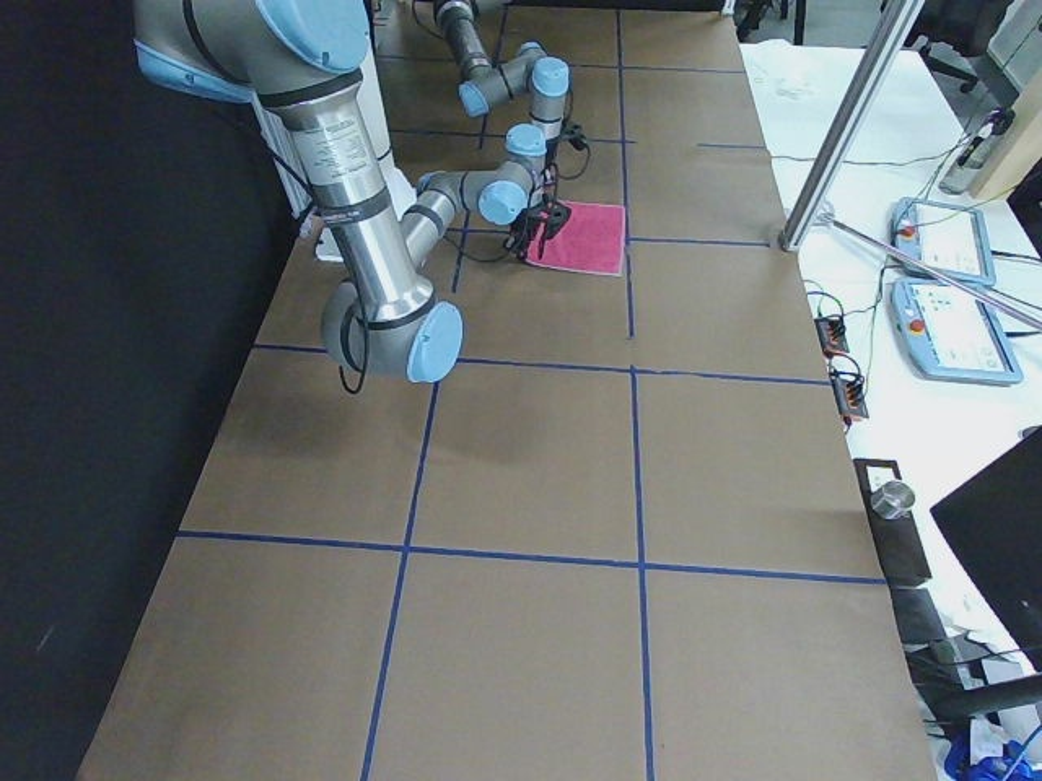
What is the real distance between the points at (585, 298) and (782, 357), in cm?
43.7
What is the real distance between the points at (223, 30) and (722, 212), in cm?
123.1
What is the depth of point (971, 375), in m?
1.324
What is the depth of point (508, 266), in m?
1.406
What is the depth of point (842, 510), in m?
1.060
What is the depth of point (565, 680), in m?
0.905
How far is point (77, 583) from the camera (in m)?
0.940
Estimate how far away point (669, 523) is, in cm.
104.9
